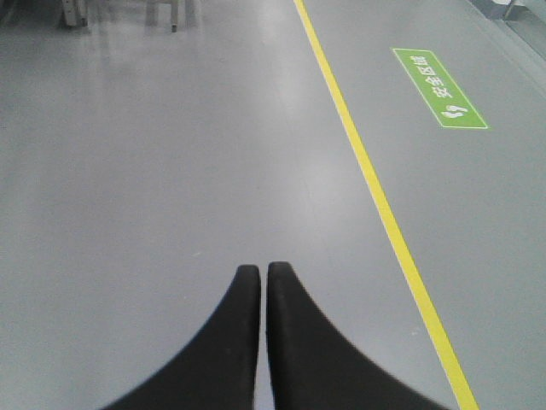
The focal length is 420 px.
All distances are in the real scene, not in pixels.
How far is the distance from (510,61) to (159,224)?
244.5 centimetres

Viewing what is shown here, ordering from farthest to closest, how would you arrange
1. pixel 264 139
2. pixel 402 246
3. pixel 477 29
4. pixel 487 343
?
pixel 477 29, pixel 264 139, pixel 402 246, pixel 487 343

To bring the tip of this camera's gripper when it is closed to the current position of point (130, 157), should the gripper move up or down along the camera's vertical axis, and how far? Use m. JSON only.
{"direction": "up", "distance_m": 0.140}

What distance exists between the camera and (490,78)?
8.082 ft

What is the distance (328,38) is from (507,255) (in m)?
1.568

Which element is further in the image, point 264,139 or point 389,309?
point 264,139

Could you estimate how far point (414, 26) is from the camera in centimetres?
280.1

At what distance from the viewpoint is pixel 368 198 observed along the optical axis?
1624 mm

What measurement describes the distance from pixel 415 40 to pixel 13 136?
2298 mm

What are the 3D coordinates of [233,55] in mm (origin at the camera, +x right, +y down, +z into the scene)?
(-159, -685, 2207)

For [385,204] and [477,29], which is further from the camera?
[477,29]

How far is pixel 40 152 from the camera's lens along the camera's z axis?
1.548 m

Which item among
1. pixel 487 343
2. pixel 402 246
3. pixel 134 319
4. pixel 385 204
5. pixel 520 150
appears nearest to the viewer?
pixel 134 319

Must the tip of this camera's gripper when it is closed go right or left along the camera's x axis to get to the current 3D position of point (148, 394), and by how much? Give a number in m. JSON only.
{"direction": "left", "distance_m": 0.017}

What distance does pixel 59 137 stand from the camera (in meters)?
1.615

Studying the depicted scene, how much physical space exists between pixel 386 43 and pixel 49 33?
73.93 inches

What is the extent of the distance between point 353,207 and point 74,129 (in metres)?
1.121

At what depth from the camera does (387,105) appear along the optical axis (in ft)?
6.876

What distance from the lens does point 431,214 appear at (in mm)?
1614

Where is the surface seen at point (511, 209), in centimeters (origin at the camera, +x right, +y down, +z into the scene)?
(99.3, 9.2, 170.3)

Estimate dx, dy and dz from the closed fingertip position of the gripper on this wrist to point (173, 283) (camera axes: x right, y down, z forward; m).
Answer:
(-0.268, 0.256, 1.132)

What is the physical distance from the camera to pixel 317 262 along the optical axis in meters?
1.380

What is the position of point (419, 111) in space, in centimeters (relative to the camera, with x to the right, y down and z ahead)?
(77.2, -37.4, 210.0)

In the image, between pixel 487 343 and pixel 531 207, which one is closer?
pixel 487 343

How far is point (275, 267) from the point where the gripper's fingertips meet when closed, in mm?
13

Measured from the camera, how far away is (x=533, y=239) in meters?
1.604

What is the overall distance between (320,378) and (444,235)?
1627mm
